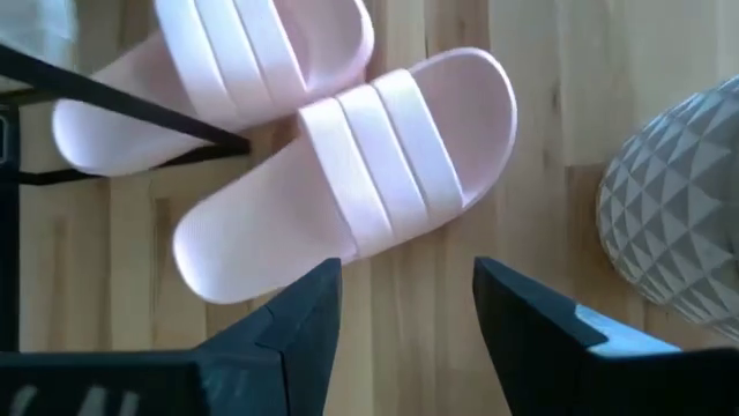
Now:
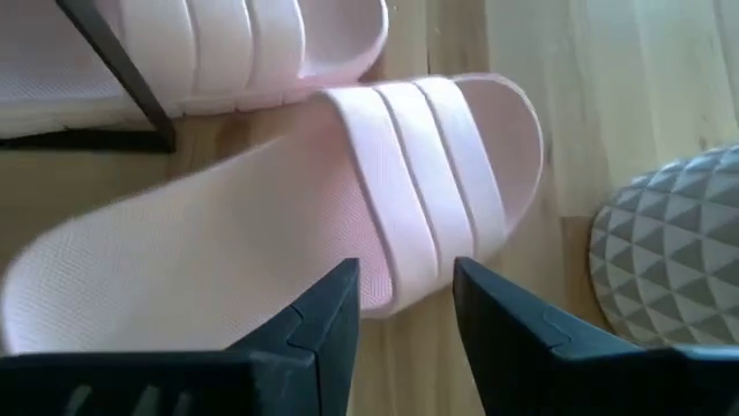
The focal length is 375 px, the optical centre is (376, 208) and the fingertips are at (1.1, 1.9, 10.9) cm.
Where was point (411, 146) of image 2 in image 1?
[363, 137]
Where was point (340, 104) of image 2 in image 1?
[306, 121]
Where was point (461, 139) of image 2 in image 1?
[412, 124]
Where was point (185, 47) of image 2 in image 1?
[225, 99]
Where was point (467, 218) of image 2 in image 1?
[416, 189]
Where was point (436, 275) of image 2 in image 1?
[392, 233]
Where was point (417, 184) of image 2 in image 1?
[369, 168]
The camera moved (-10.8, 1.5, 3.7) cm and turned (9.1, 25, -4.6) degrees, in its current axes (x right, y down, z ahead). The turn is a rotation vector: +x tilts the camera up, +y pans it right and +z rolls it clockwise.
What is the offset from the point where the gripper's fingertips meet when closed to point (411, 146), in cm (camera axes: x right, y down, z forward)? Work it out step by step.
Match in image 1: (363, 137)
Lens distortion: small
With the camera's turn undone = (363, 137) rotated by (-9.1, -25, 4.6) degrees = (191, 186)
Disparity in x = 191 - 411 = -220 px
Pixels from centre = 191 - 376 = -185 px
Depth = (focal length * move right - pixels from centre * move ahead) / disparity = (375 * (-10.8) - (-185) * 3.7) / (-220) = (-4050 - (-684.5)) / (-220) = -3365.5 / (-220) = 15.3 cm
Right of the camera = (x - centre x) * depth / focal length = (411 - 376) * 15.3 / 375 = 1.4 cm
Down from the camera = (y - centre y) * depth / focal length = (146 - 208) * 15.3 / 375 = -2.5 cm
From the fingertips = (right, down, depth) - fingertips = (1.4, -2.5, 15.3) - (1.1, 1.9, 10.9) = (0.3, -4.4, 4.4) cm
Between the fingers? no
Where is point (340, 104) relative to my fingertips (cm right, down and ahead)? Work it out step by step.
Match in image 1: (306, 121)
Lens distortion: small
With the camera's turn undone = (306, 121) rotated by (-9.1, -25, 4.6) degrees = (120, 158)
Disparity in x = 120 - 340 = -220 px
Pixels from centre = 120 - 376 = -256 px
Depth = (focal length * move right - pixels from centre * move ahead) / disparity = (375 * (-10.8) - (-256) * 3.7) / (-220) = (-4050 - (-947.2)) / (-220) = -3102.8 / (-220) = 14.1 cm
Right of the camera = (x - centre x) * depth / focal length = (340 - 376) * 14.1 / 375 = -1.4 cm
Down from the camera = (y - centre y) * depth / focal length = (104 - 208) * 14.1 / 375 = -3.9 cm
From the fingertips = (right, down, depth) - fingertips = (-1.4, -3.9, 14.1) - (1.1, 1.9, 10.9) = (-2.5, -5.8, 3.2) cm
Between the fingers? no
